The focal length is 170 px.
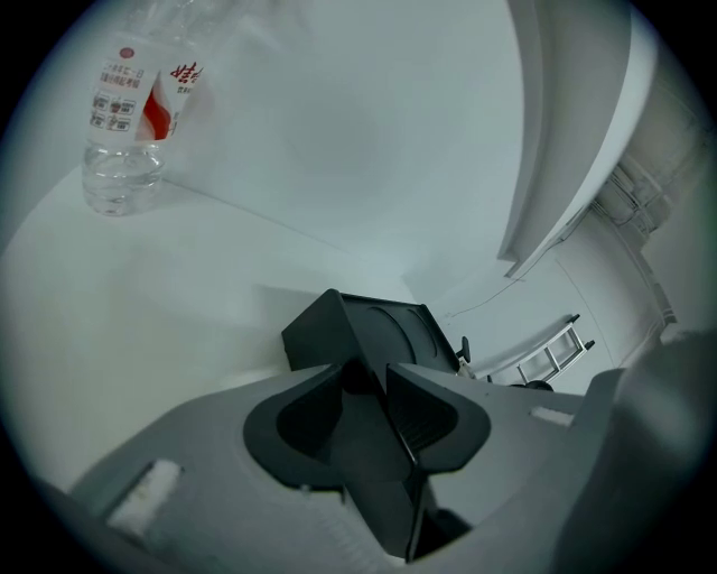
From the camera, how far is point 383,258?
465mm

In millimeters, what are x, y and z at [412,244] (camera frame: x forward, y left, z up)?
(467, -151, 113)

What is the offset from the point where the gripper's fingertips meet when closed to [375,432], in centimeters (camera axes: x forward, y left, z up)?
(-2.6, -0.2, -3.7)

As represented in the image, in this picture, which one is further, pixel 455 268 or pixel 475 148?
pixel 455 268

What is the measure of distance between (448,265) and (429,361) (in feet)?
2.316

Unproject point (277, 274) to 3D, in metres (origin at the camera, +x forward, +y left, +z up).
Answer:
(0.188, 0.097, 0.012)

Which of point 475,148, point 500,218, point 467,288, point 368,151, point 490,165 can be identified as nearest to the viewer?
point 368,151

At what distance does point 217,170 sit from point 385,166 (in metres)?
0.229

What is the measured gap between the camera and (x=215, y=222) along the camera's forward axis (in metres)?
0.153

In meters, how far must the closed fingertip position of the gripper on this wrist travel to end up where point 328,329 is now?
0.037

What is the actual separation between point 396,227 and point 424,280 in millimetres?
483

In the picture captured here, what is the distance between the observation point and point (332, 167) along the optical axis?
0.203 meters

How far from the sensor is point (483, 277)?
4.322 feet

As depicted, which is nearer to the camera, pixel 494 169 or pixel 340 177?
pixel 340 177

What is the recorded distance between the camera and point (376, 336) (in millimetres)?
134

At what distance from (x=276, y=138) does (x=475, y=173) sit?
0.406m

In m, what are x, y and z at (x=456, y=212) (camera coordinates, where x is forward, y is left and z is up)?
(0.412, -0.267, 0.199)

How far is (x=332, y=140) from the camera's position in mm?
171

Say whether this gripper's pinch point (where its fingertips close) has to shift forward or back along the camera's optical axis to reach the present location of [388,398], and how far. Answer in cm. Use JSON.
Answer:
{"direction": "back", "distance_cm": 2.1}

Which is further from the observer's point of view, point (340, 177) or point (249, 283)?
point (340, 177)

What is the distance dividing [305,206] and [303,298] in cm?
14.2

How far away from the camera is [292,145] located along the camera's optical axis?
0.158 meters

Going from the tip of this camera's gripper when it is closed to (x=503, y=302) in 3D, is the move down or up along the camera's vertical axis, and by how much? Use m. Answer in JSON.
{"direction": "down", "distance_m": 0.142}

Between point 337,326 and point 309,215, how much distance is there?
8.31 inches

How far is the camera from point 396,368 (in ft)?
0.282

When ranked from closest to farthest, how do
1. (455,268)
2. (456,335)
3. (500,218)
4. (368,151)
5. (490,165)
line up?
(368,151) → (490,165) → (500,218) → (455,268) → (456,335)

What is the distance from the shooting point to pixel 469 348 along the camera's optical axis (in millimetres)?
1647
